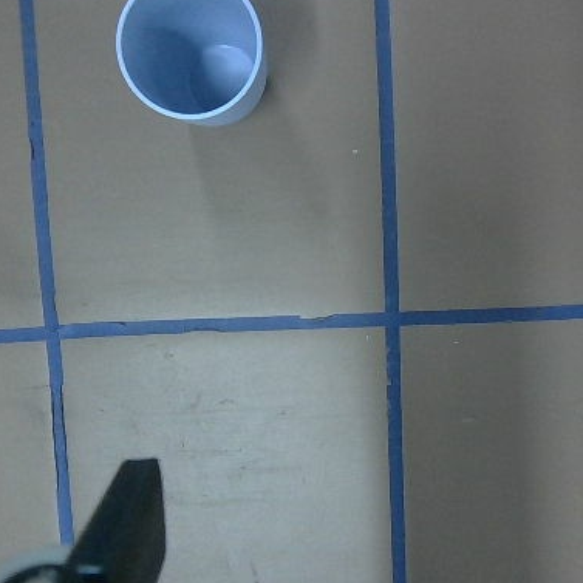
For a student exercise: find the displacement, in the gripper frame, from the fingertips to the cup seen at (192, 47).
10.6 centimeters to the left, then 13.2 centimeters up, then 34.1 centimeters forward

